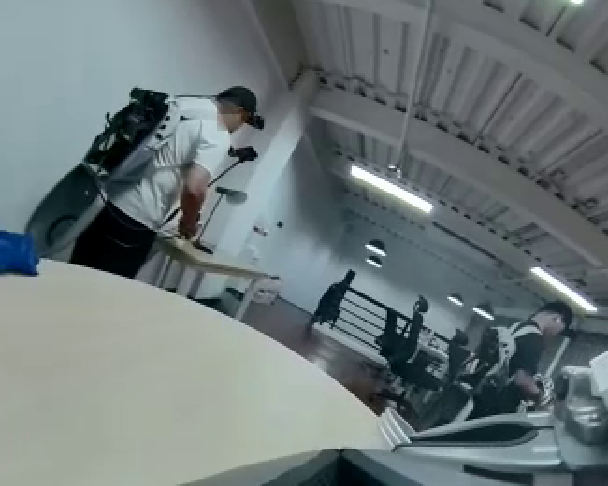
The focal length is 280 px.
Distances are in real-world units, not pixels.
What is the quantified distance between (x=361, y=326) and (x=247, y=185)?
2.737m

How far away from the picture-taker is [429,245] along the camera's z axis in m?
4.015

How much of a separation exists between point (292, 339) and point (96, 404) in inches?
120.25

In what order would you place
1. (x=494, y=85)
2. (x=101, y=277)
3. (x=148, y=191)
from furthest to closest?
(x=494, y=85)
(x=148, y=191)
(x=101, y=277)

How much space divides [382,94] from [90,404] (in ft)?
9.656

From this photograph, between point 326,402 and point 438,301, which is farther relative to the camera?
point 438,301

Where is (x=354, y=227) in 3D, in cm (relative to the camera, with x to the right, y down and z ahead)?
(77.4, -26.2, 440.6)

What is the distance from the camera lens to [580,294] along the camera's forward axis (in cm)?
233.0

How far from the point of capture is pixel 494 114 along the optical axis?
1.909 metres

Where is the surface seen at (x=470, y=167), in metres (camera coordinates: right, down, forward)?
(1.480, -0.761, 2.365)

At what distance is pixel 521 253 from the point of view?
3.452m

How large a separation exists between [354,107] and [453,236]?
2.400m

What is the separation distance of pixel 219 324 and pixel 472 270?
4125 mm

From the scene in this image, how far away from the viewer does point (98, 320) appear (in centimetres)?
38.3

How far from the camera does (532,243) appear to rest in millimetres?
3144

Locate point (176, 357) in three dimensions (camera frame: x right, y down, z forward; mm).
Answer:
(-199, 166, 393)

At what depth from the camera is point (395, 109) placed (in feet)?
8.635

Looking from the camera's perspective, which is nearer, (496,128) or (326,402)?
(326,402)

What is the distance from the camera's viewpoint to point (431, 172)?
10.976 feet

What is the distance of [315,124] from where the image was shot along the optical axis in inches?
135.73

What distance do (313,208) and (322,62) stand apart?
2.318m

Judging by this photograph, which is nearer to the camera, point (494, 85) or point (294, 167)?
point (494, 85)

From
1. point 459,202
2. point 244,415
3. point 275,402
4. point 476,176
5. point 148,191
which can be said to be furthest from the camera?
point 459,202
